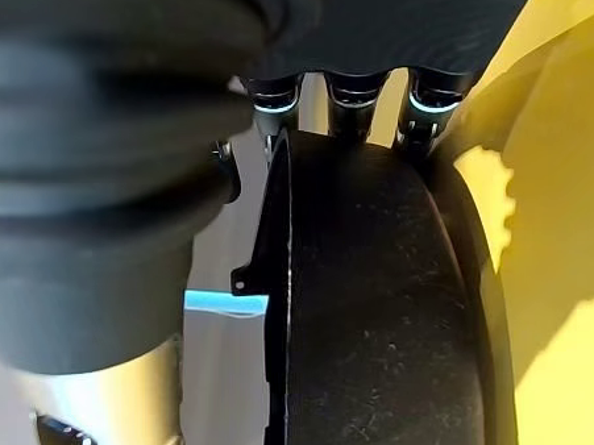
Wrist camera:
1. Does the spot at pixel [578, 134] appear closer to the camera than the spot at pixel [427, 144] in this picture?
Yes
2. Which is the more distant of the spot at pixel [156, 109] and the spot at pixel [564, 277]? Tell me briefly.
Looks like the spot at pixel [564, 277].
3. Straight-line distance, the spot at pixel [564, 277] to the spot at pixel [156, 109]? Use inches. Tell me briefly.
Looks like 4.5 in.
4. What's the distance between the spot at pixel [399, 217] and the spot at pixel [578, 134]? Use inches. Answer in a sentence.
I get 2.3 in.
5. What's the camera depth reading for the spot at pixel [345, 146]? Use inches. Tell me briefly.
Around 5.1 in.
6. How distant is the spot at pixel [427, 144] from the spot at pixel [345, 146]? Use inches. Answer in a sentence.
I'd say 1.2 in.
7. How far does the camera sit from the spot at pixel [399, 217]? Use inches. Tell me briefly.
About 4.5 in from the camera.
